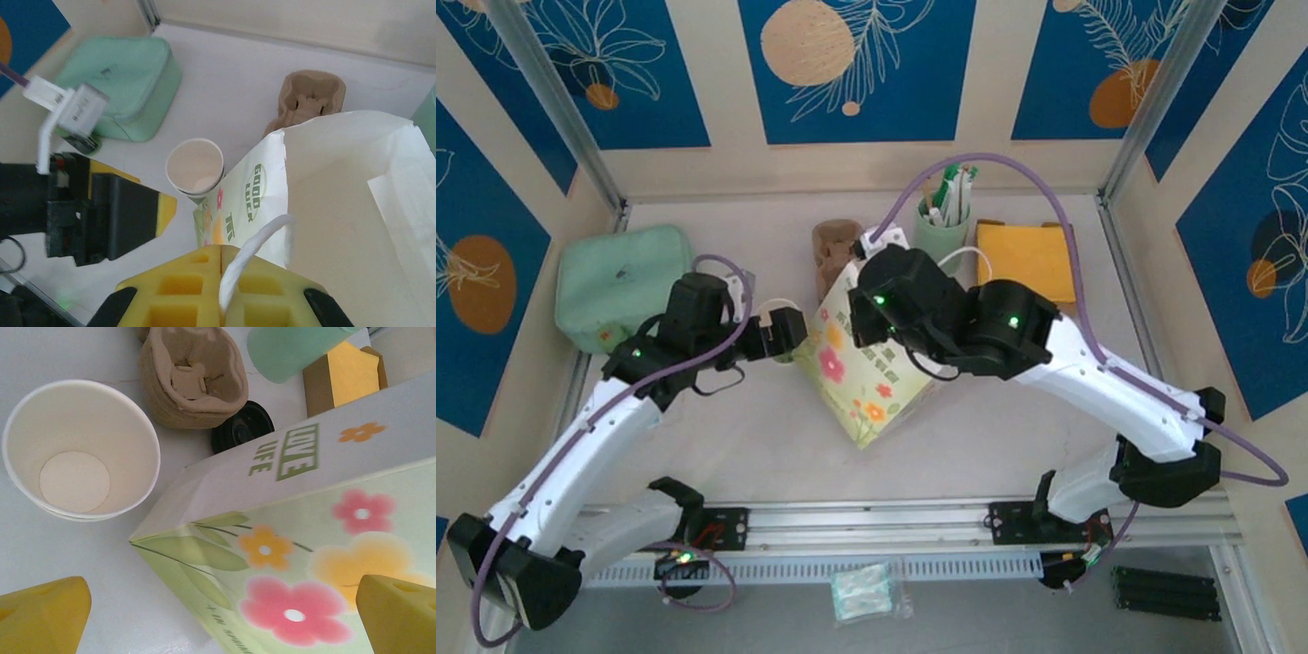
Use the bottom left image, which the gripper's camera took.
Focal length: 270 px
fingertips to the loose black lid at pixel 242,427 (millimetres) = 295
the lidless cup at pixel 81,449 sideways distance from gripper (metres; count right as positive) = -0.13
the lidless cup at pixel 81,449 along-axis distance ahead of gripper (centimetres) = 18
